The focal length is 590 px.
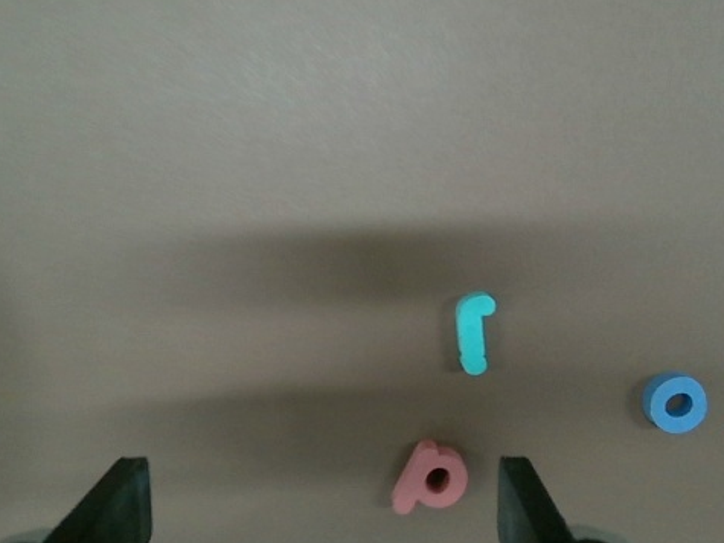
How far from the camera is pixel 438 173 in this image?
236 mm

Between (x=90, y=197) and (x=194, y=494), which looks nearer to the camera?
(x=90, y=197)

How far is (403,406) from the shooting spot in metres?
0.254

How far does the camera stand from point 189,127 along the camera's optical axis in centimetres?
23.0

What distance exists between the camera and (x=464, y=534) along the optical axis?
26.6 cm

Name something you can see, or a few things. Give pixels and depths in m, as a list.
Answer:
- pinkish-red letter (432, 475): 0.260 m

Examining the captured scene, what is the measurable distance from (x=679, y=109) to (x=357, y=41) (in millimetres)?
132

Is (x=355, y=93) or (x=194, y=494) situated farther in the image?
(x=194, y=494)

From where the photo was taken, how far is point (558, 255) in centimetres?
24.4

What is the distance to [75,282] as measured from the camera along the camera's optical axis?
239 mm

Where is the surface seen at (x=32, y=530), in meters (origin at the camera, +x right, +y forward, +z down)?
(-0.142, 0.258, 0.111)

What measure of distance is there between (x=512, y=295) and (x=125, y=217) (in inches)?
6.33

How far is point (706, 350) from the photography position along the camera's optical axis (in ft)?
0.831

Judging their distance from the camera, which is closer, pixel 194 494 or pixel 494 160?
pixel 494 160

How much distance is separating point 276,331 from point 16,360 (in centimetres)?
10.8

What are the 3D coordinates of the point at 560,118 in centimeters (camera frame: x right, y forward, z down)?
(7.9, 23.3, -6.1)

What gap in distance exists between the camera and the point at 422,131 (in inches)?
9.15

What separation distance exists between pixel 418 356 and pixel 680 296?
0.114 meters
